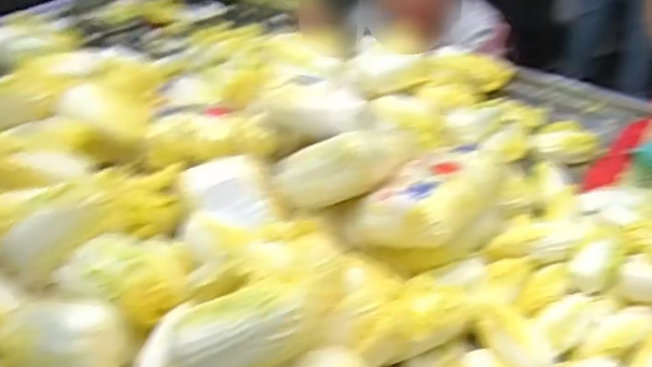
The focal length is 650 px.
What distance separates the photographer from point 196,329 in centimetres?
56.8

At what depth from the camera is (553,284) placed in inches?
29.71

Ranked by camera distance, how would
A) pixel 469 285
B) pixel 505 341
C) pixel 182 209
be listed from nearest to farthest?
pixel 505 341
pixel 469 285
pixel 182 209

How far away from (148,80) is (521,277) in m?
0.745

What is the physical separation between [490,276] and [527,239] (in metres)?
0.072

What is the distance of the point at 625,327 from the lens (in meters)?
0.689

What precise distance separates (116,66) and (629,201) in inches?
34.19

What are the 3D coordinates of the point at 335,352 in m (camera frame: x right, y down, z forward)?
(0.010, 0.153, 0.575)

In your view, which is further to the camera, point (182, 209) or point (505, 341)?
point (182, 209)

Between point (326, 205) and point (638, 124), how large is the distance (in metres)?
0.650

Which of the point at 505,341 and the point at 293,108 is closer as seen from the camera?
the point at 505,341

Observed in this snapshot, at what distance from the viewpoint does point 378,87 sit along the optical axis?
117.9 cm

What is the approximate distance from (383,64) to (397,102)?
9.6cm

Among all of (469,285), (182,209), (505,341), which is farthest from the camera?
(182,209)

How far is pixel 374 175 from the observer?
808 millimetres

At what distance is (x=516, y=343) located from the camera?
67.1 centimetres

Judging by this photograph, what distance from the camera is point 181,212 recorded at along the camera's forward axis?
2.820 ft

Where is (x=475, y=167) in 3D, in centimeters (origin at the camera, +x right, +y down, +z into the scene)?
(18.9, -1.9, 79.9)

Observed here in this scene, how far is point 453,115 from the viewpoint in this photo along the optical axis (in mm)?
1096

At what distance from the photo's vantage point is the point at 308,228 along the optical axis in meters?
0.699

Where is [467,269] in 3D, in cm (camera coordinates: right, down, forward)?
(17.8, 10.8, 78.6)
